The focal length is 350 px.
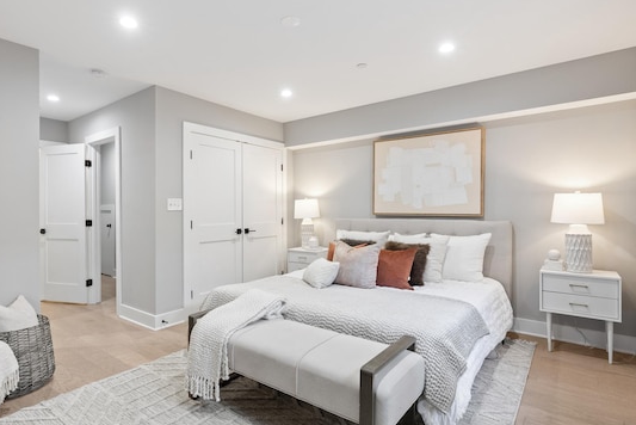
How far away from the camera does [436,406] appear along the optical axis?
182cm

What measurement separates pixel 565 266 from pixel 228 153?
3.59 meters

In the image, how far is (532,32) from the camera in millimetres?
2683

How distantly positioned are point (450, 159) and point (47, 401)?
4030mm

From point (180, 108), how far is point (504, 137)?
3.35 meters

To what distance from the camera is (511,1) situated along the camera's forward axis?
2.28m

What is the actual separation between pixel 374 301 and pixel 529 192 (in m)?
2.09

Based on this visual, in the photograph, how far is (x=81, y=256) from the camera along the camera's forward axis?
14.3 ft

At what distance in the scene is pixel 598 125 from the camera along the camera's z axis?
330 cm

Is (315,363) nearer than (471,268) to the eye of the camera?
Yes

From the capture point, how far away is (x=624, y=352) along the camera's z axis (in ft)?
10.2

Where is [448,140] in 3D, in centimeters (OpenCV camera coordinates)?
(138, -77, 394)

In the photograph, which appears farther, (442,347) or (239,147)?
(239,147)

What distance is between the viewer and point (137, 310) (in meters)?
3.66

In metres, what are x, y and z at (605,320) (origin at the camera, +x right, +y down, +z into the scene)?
(2.25, 0.85, 2.94)

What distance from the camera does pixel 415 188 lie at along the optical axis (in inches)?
163

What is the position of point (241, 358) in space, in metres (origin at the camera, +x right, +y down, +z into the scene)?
(-0.44, 0.84, 1.98)

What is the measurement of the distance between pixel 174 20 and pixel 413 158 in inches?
111

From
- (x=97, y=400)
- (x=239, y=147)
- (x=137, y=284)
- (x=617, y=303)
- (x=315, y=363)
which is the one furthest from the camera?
(x=239, y=147)

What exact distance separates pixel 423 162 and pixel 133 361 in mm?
3473

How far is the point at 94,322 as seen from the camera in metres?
3.67

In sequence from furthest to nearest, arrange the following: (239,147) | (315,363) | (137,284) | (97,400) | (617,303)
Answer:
(239,147)
(137,284)
(617,303)
(97,400)
(315,363)

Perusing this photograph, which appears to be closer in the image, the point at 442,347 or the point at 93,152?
the point at 442,347
